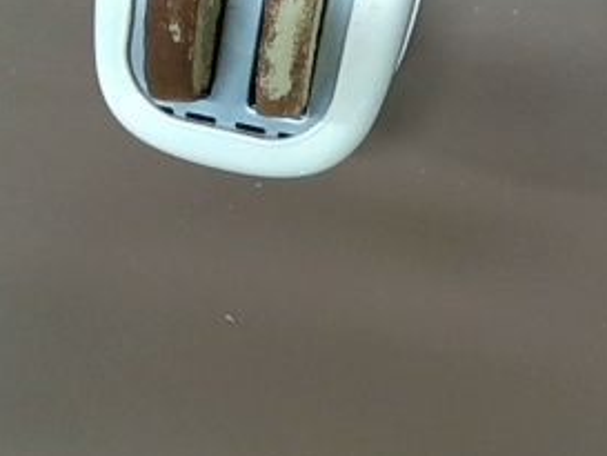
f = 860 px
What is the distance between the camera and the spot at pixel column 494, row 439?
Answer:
Roughly 605 millimeters from the viewpoint.
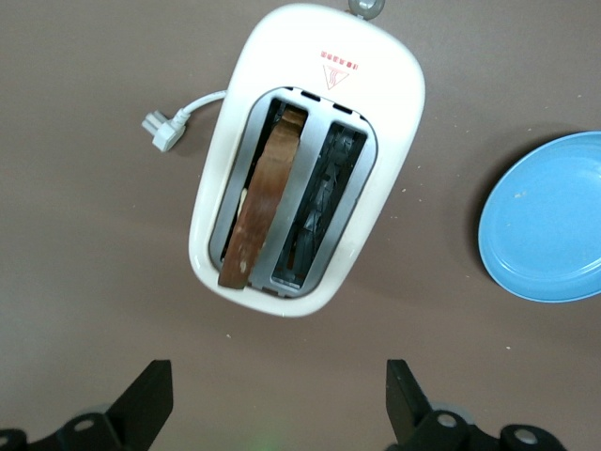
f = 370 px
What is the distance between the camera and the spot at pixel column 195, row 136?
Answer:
Roughly 401 millimeters from the viewpoint.
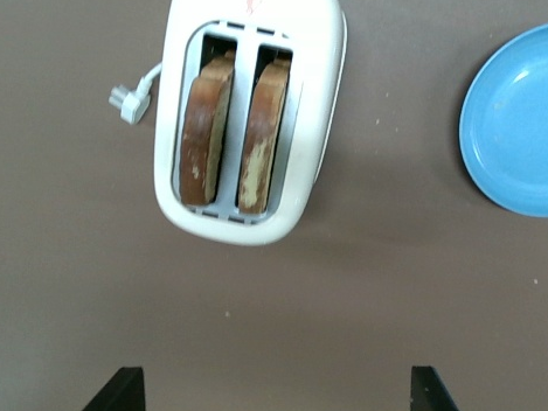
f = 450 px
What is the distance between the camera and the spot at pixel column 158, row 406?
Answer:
Roughly 650 millimeters from the viewpoint.
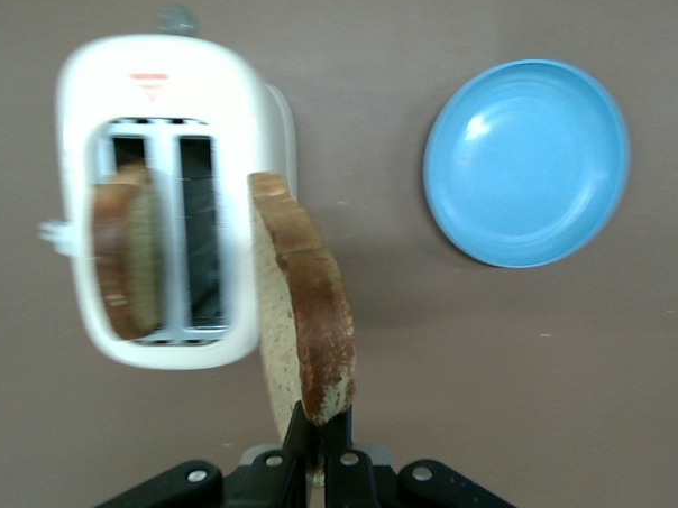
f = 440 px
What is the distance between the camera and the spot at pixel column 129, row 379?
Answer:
Roughly 475 millimeters from the viewpoint.
